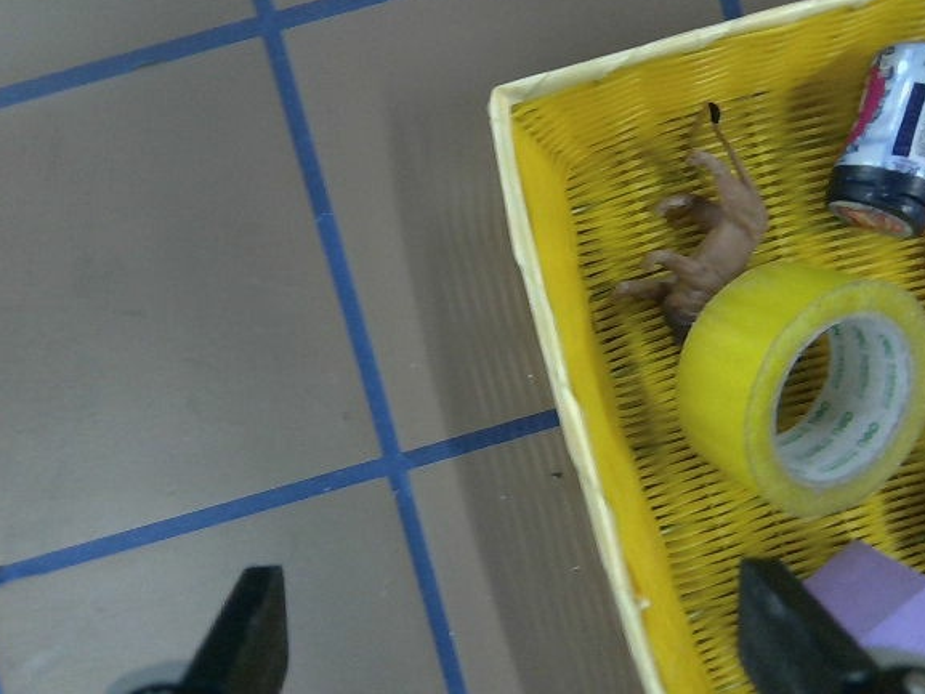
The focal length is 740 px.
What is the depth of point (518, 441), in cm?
39.7
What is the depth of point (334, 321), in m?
0.39
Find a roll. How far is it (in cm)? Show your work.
Location: (821, 465)
Opposite edges: (704, 311), (912, 444)
Apparent size = √((912 - 704)² + (444 - 311)²) = 247 px
True size ≈ 11.9 cm
Depth = focal length · true size / apparent size = 740 · 11.9 / 247 = 35.7 cm
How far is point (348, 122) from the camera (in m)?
0.38
